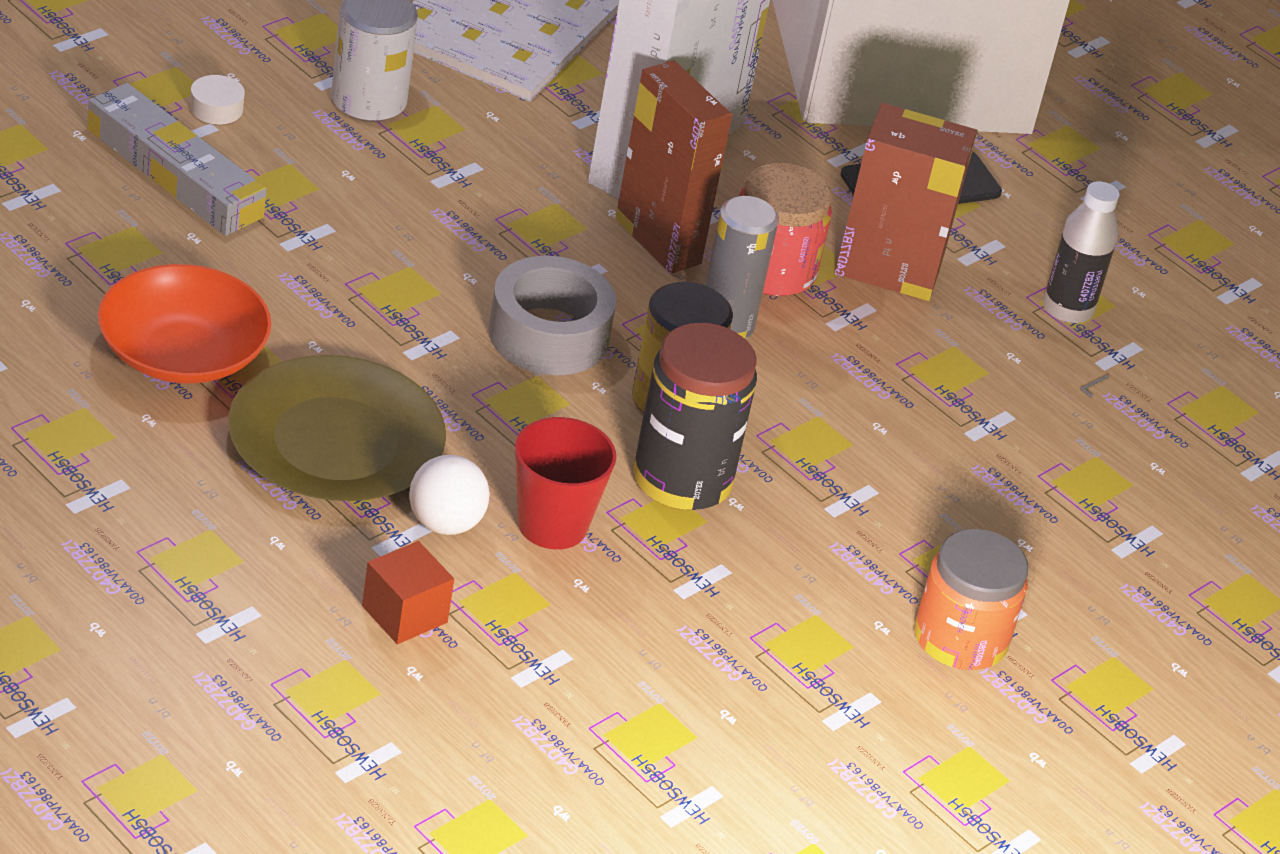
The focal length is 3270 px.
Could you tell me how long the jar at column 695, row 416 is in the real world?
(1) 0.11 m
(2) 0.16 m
2
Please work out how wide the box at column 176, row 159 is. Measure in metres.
0.06 m
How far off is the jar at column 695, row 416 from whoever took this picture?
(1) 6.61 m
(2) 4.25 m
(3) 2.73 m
3
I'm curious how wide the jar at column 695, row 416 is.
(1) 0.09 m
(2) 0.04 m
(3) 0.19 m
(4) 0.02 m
1
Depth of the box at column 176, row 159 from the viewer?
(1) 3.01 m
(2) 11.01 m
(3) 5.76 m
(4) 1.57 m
1
